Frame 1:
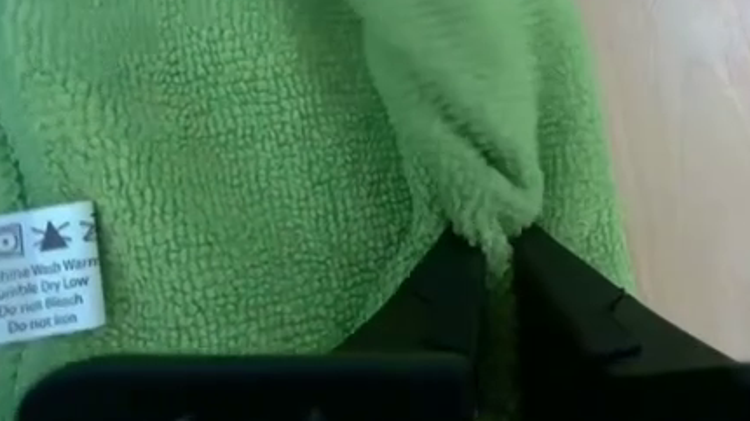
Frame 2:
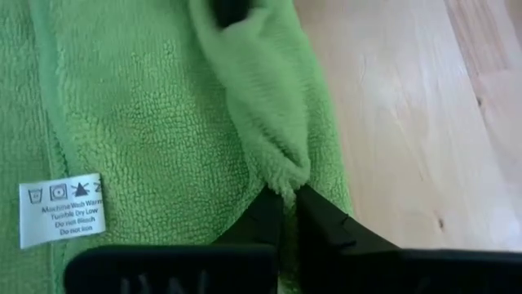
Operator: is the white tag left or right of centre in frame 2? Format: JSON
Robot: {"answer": "left"}
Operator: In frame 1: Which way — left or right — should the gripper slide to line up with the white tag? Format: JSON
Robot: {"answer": "left"}
